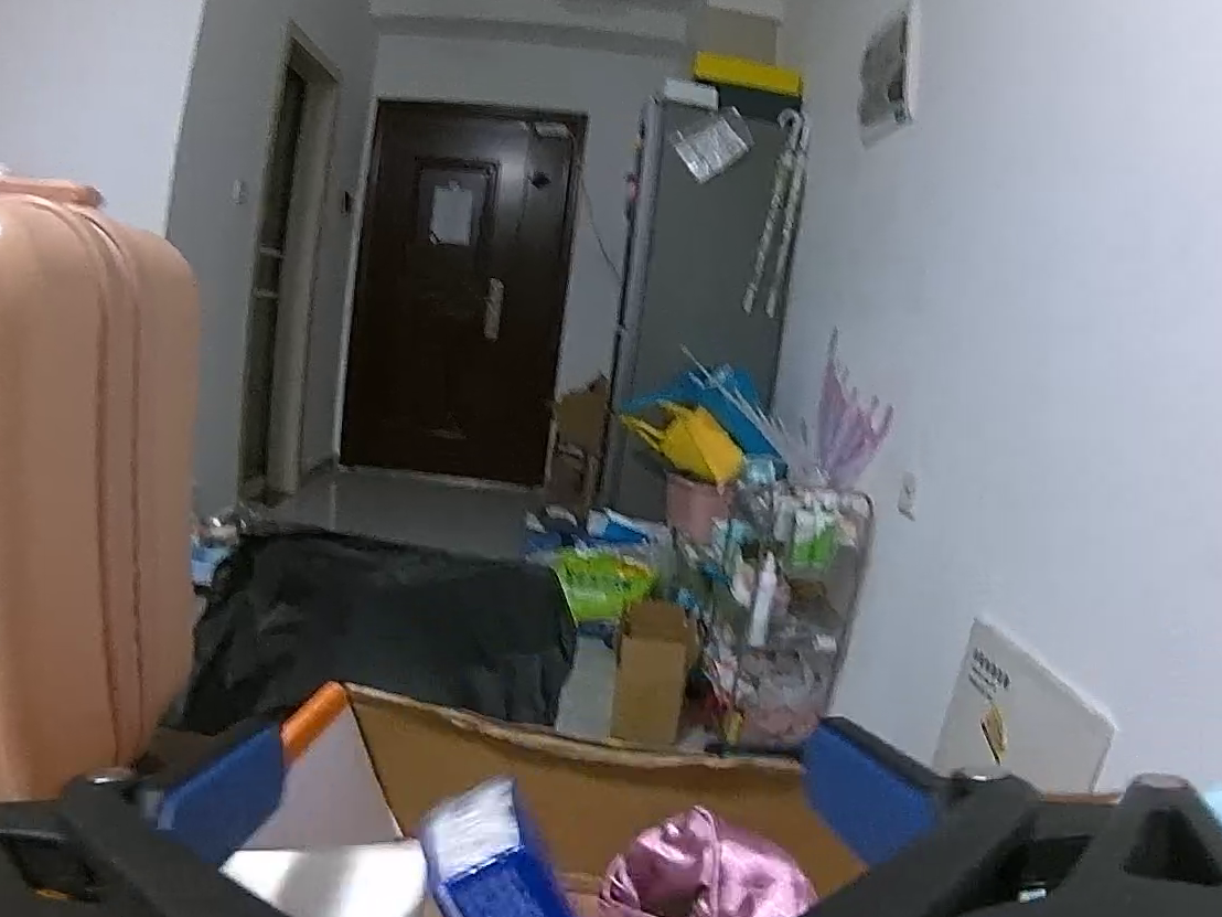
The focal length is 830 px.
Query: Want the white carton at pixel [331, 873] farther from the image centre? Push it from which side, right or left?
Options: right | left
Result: right
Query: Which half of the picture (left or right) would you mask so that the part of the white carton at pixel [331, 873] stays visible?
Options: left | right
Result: right
